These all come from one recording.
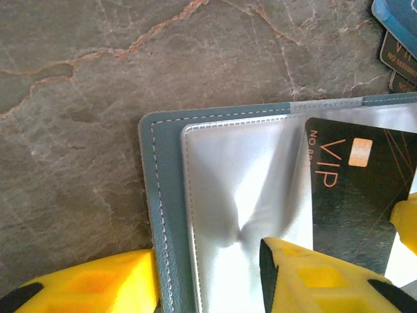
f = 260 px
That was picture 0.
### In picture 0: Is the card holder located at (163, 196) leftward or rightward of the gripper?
left

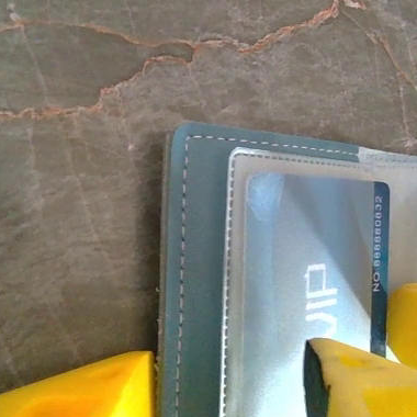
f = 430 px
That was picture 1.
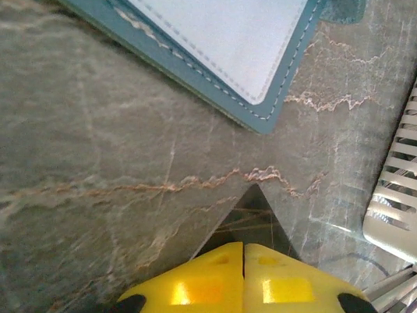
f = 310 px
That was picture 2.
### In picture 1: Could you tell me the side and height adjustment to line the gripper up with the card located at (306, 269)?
Move 1.7 cm to the right and 1.1 cm up to align with the card located at (306, 269).

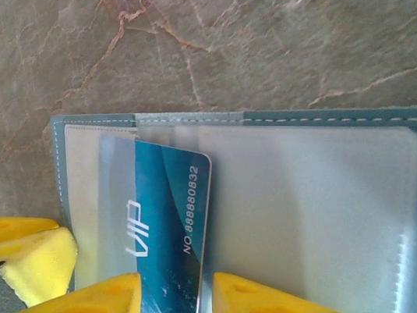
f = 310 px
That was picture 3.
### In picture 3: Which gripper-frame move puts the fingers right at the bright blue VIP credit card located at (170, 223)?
0.3 cm to the left, 1.4 cm up and 1.5 cm forward to reach the bright blue VIP credit card located at (170, 223).

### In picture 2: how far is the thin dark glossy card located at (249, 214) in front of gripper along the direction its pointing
About 0.7 cm.

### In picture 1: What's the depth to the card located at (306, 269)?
Somewhere near 10.6 cm.

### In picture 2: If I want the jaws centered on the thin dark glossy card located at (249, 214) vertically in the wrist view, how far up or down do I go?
It's 1.2 cm up.

